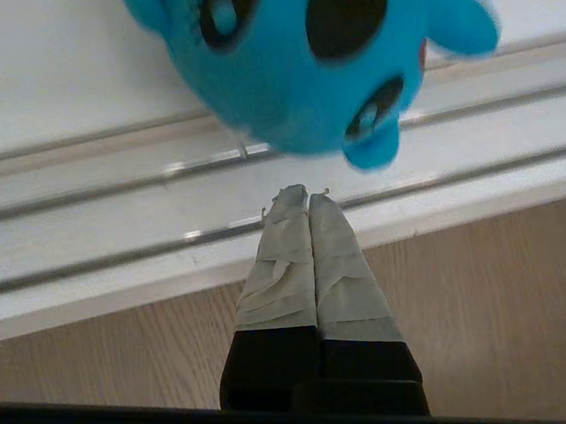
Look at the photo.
Question: From the camera, how far is the teal-blue toy located at 302,70? Write "none" for anything that's not in the picture.
Answer: 0.136 m

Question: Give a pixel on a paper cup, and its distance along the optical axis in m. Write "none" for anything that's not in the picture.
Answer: none

Question: Say the depth of the silvery floor rail located at 125,224. Write "none" for anything that's not in the picture.
Answer: 0.207 m

Question: In this picture, how far from the camera is pixel 154,322?
Answer: 0.274 m

Question: At which pixel can you see the wooden floor, and how far away, in m? Write "none" for anything that's not in the picture.
Answer: 480,306, 0.329 m

